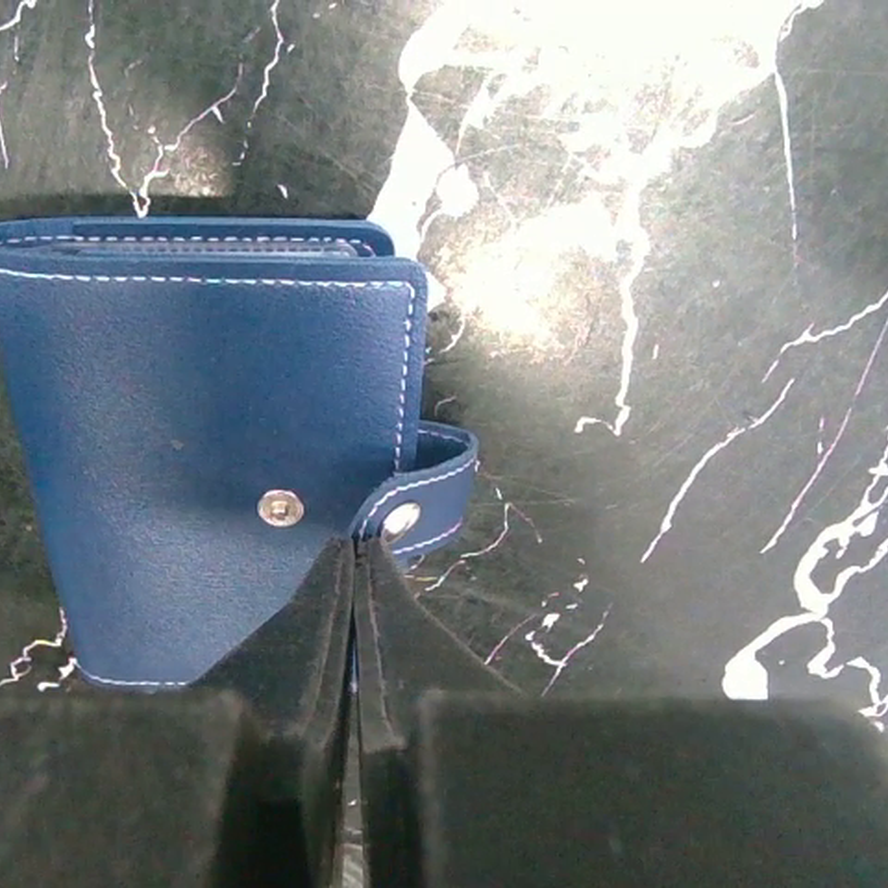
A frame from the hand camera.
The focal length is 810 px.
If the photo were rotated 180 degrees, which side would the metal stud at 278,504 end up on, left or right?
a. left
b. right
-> b.
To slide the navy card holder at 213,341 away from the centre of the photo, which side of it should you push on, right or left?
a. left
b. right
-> b.
